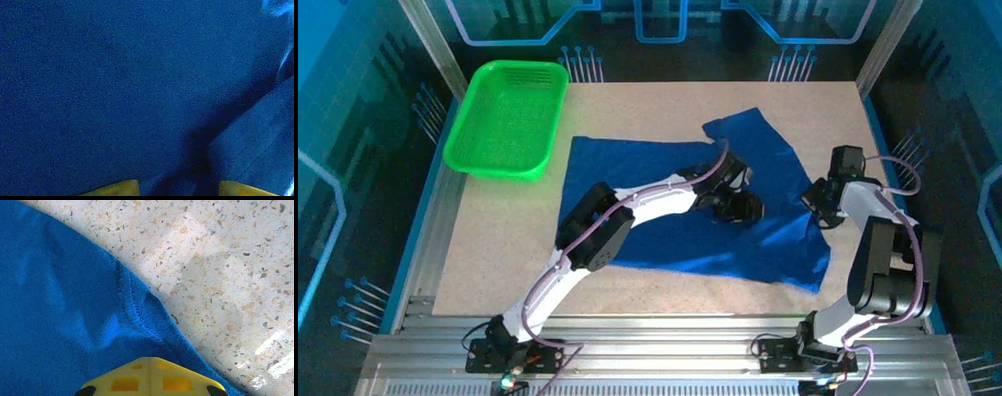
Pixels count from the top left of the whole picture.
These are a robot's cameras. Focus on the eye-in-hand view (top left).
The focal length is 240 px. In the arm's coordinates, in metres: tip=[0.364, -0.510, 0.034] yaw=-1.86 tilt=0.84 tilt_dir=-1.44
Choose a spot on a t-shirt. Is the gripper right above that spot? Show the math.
T-shirt: pixel (100, 47)
Going straight down, the gripper lands at: (159, 182)
Offset right in the picture ≈ -0.024 m
Offset up in the picture ≈ 0.054 m
Picture right, in the arm's axes = (cos(yaw), sin(yaw)) = (cos(-1.86), sin(-1.86)) = (-0.285, -0.958)
Picture up, in the arm's axes = (-sin(yaw), cos(yaw)) = (0.958, -0.285)
Move = offset right × picture right + offset up × picture up = -0.024 × (-0.285, -0.958) + 0.054 × (0.958, -0.285) = (0.059, 0.008) m
Target = tip + move = (0.364, -0.510) + (0.059, 0.008) = (0.423, -0.502) m
Length of the move = √(0.059² + 0.008²) = 0.060 m
Lined up (within 0.02 m)? 0.060 ≥ 0.02, so no
